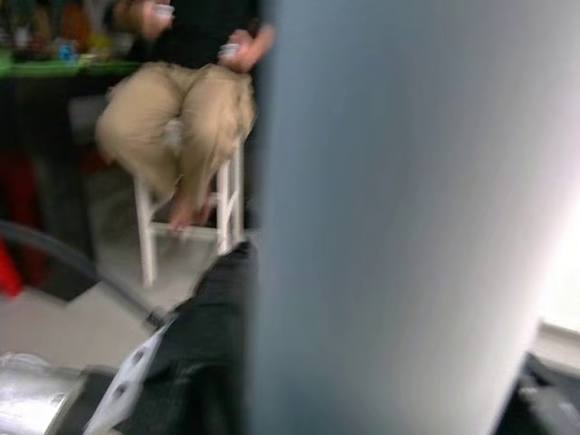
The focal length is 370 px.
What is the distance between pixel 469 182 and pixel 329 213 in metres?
0.019

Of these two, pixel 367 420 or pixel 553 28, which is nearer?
pixel 553 28

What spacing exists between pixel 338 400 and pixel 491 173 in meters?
0.046

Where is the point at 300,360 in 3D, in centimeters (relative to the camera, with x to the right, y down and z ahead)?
(0.1, 2.6, 6.5)

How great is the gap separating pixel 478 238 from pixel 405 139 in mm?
18

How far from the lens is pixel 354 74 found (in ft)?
0.158

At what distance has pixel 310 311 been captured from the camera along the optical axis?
6.1cm

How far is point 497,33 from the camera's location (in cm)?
4.4

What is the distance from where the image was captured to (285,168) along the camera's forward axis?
0.056 metres

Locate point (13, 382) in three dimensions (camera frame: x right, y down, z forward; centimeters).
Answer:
(-17.9, 10.8, 23.4)

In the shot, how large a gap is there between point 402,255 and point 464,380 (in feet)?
0.091

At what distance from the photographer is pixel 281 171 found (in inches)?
2.21

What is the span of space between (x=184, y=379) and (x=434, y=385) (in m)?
0.043

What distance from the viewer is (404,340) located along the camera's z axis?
59 millimetres

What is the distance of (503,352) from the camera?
62mm

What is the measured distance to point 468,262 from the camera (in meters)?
0.054

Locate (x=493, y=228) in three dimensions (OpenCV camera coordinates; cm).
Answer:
(2.8, 0.2, 5.2)

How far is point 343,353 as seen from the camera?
62mm

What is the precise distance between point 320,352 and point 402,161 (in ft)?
0.116
